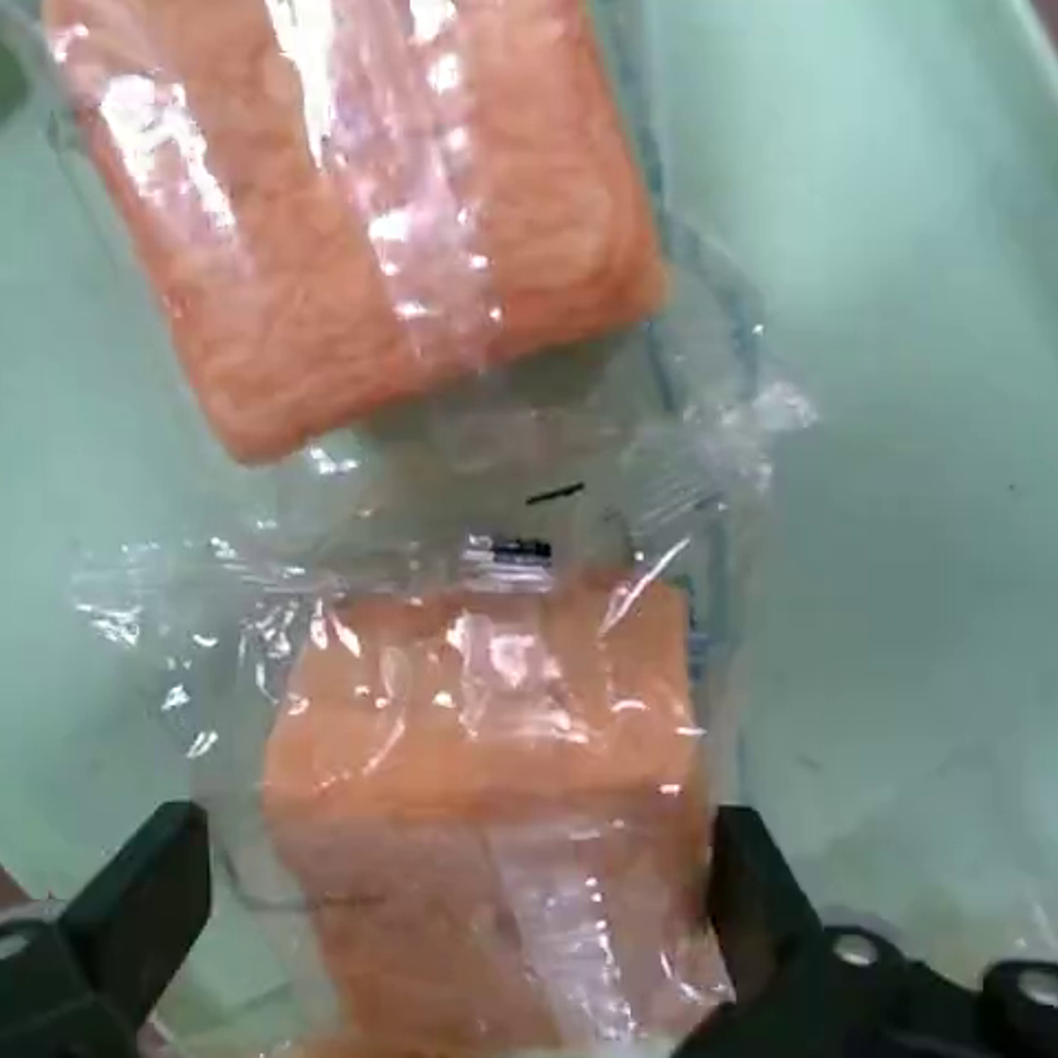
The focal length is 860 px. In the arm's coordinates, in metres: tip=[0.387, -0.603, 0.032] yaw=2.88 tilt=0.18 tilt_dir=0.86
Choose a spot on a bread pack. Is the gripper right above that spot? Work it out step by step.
Bread pack: at (488, 816)
Going straight down, the gripper lands at: (465, 818)
Offset right in the picture ≈ 0.008 m
Offset up in the picture ≈ 0.020 m
Picture right, in the arm's axes = (cos(yaw), sin(yaw)) = (cos(2.88), sin(2.88)) = (-0.966, 0.259)
Picture up, in the arm's axes = (-sin(yaw), cos(yaw)) = (-0.259, -0.966)
Move = offset right · picture right + offset up · picture up = 0.008 · (-0.966, 0.259) + 0.020 · (-0.259, -0.966) = (-0.013, -0.017) m
Target = tip + move = (0.387, -0.603) + (-0.013, -0.017) = (0.374, -0.620) m
Distance to move = √((-0.013)² + (-0.017)²) = 0.021 m
Lined up (within 0.02 m)? 0.021 ≥ 0.02, so no
